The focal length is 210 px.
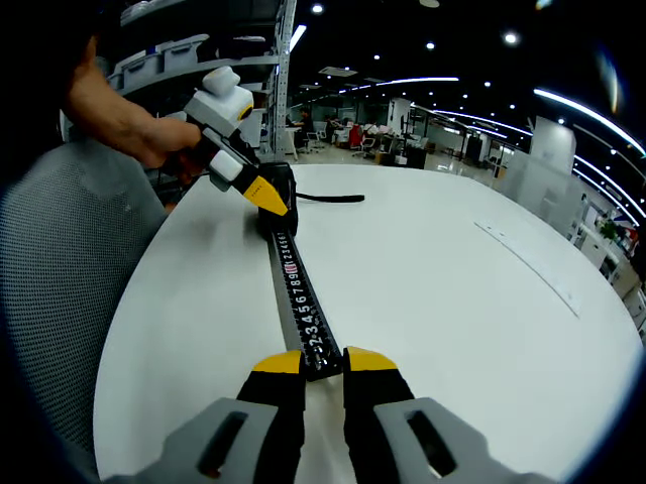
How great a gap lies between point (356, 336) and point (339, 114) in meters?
6.581

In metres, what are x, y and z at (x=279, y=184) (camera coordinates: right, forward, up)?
(-0.056, 0.233, 0.075)

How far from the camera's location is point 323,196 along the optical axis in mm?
396

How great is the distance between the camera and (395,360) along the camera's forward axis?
135 millimetres

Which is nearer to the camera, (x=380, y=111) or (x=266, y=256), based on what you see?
(x=266, y=256)

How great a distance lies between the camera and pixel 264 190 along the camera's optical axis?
0.723 feet

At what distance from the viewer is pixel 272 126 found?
1.333m

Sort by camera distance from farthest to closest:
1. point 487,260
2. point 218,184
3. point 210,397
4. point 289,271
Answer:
point 487,260 > point 218,184 > point 289,271 > point 210,397

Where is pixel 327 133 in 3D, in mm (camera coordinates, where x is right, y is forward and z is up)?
(-9, 5371, 3235)

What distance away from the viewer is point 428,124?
16.105 ft

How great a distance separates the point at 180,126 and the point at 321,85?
669.8cm

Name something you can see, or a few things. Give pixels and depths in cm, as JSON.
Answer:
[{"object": "blade", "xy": [298, 301], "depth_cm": 15.3}, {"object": "case", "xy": [290, 184], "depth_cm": 23.8}]

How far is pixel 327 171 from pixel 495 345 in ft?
1.767

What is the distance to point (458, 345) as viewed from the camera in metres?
0.143

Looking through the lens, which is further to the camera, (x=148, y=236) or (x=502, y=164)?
(x=502, y=164)

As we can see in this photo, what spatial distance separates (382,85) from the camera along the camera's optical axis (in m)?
4.773

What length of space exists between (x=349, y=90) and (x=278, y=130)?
5.847 m

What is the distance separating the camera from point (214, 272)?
7.83 inches
